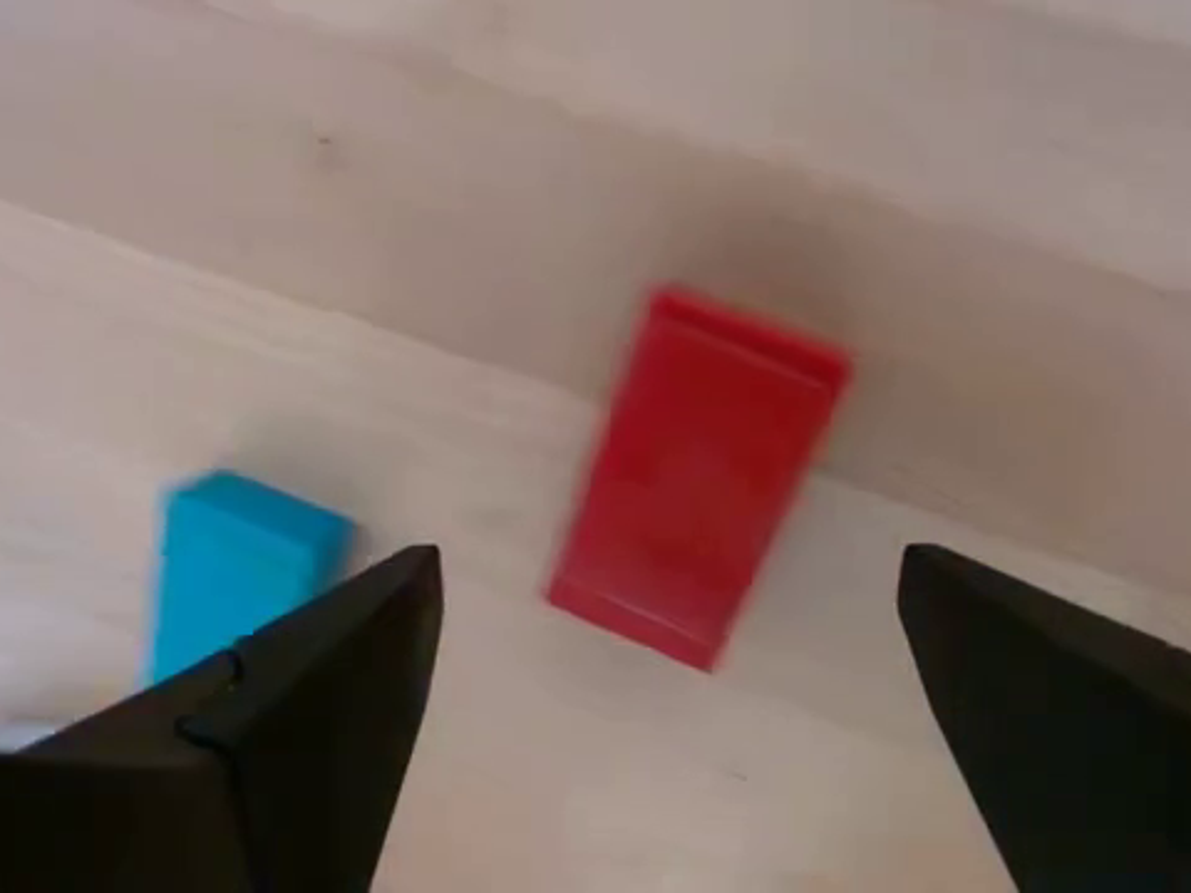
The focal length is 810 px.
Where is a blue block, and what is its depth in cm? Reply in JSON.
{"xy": [254, 546], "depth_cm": 15.9}
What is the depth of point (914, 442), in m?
0.141
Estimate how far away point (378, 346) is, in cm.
15.8
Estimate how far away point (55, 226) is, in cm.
16.5
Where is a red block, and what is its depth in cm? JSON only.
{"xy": [735, 383], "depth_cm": 12.8}
